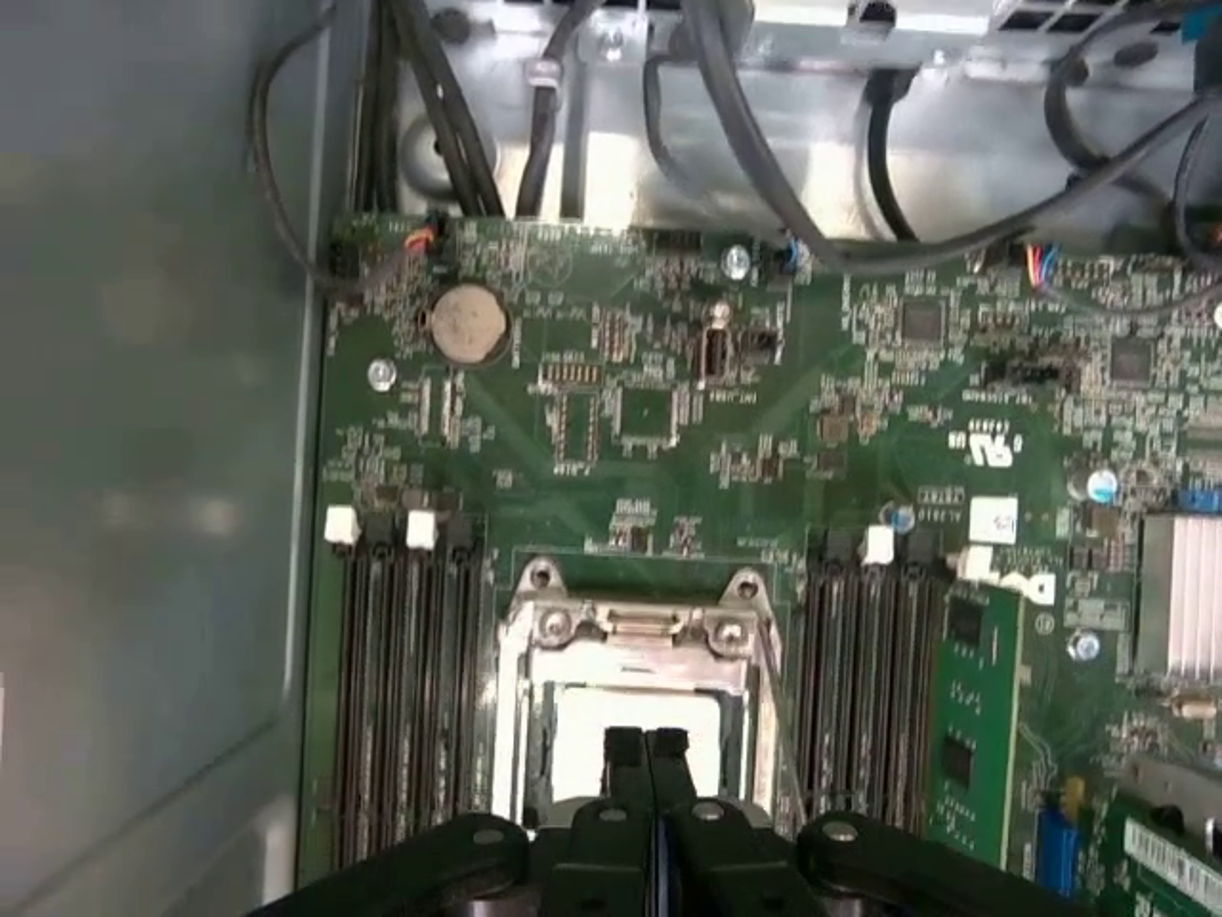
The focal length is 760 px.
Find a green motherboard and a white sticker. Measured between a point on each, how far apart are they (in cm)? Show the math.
Green motherboard: at (652, 409), depth ~ 20.6 cm
White sticker: at (995, 514), depth ~ 20.5 cm
Difference across the image ~ 9.8 cm
Depth difference = 20.6 - 20.5 = 0.1 cm
Total distance = sqrt(difference across the image**2 + depth difference**2) = sqrt(9.8**2 + 0.1**2) = 9.8 cm
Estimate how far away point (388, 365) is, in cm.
20.4
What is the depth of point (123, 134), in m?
0.122
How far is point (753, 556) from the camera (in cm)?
20.5
